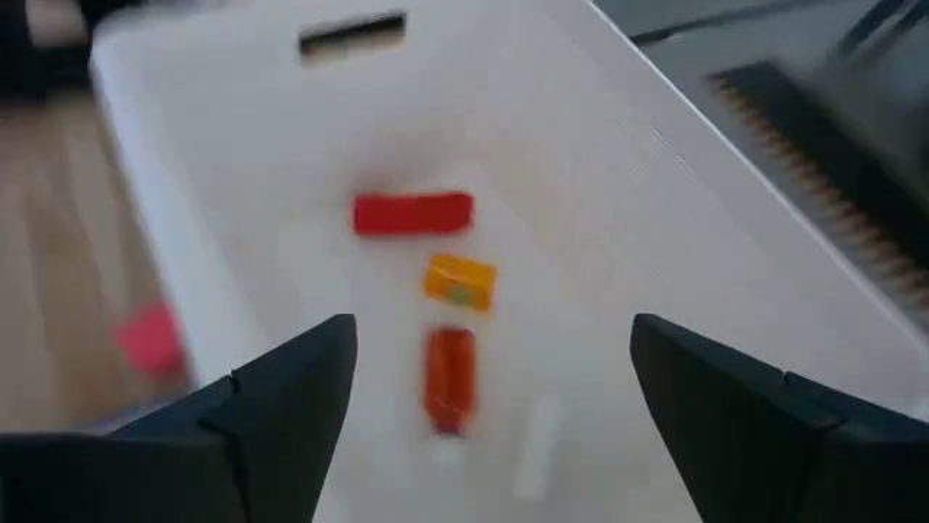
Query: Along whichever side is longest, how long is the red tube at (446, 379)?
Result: 8.3 cm
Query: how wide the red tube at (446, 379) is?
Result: 4.0 cm
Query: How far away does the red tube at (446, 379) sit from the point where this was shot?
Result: 37.1 cm
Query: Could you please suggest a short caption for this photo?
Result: Small colourful objects on a white surface
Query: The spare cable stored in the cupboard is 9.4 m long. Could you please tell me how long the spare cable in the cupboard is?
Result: The spare cable in the cupboard is 9.4 m long.
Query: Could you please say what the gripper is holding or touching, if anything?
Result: The gripper doesn't appear to be holding or touching anything.
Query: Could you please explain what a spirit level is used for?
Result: A spirit level is used to check whether a surface is perfectly horizontal or vertical.
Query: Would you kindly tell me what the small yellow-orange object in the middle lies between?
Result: A red object and an orange-red one
